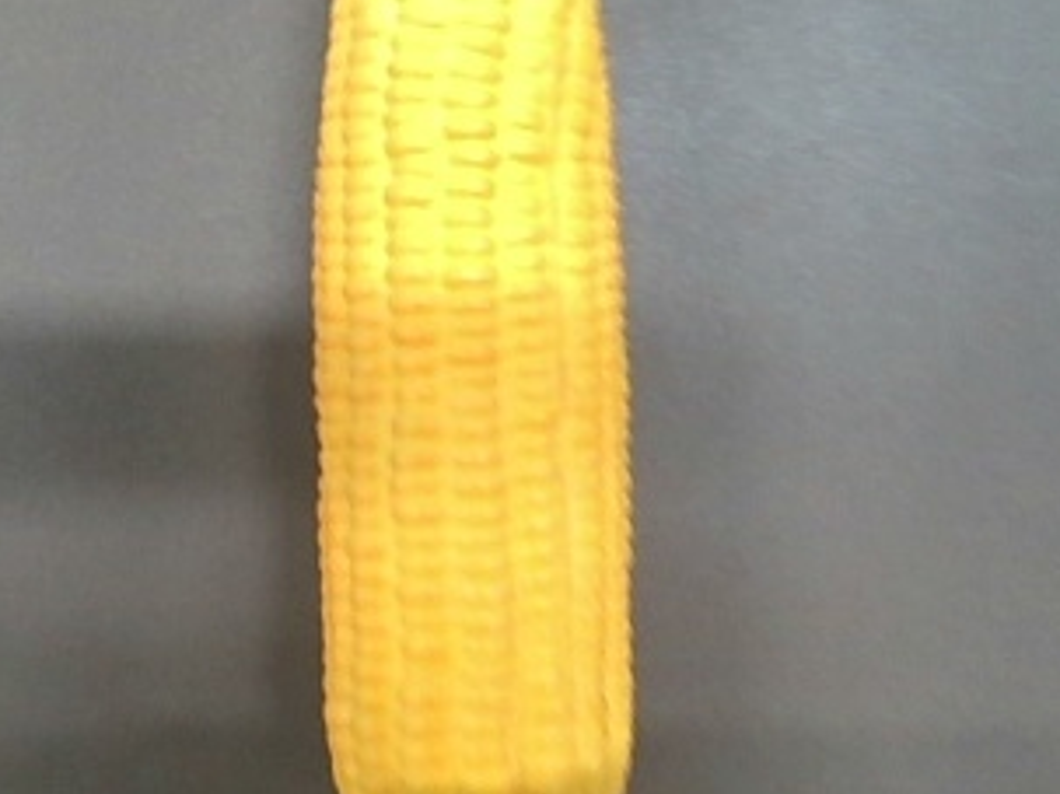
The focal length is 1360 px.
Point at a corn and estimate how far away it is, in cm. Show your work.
Pixel: (470, 362)
Edges: (316, 349), (623, 346)
Span in the image = √((623 − 316)² + (349 − 346)²) = 307 px
Real span ≈ 4.4 cm
Distance from the camera = focal length × real span / span in the image = 1360 × 4.4 / 307 = 19.5 cm
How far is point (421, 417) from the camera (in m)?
0.185
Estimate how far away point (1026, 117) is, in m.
0.222
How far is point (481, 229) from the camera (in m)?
0.183
